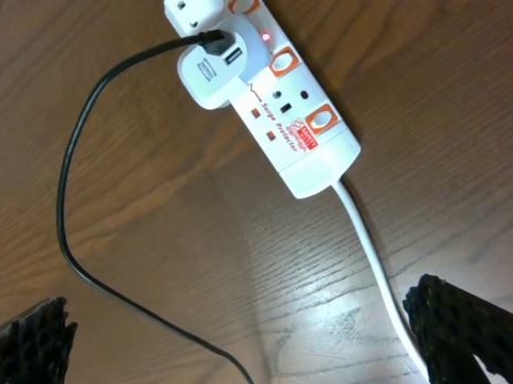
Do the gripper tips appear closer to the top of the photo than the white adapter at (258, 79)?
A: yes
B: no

B: no

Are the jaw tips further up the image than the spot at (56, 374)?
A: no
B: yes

B: yes

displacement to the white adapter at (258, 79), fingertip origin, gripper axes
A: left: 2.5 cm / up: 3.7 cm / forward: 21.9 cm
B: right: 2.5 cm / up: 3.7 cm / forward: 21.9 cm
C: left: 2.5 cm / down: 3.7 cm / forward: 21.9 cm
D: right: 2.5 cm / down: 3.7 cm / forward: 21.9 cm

B: right: 2.5 cm / up: 3.7 cm / forward: 21.9 cm

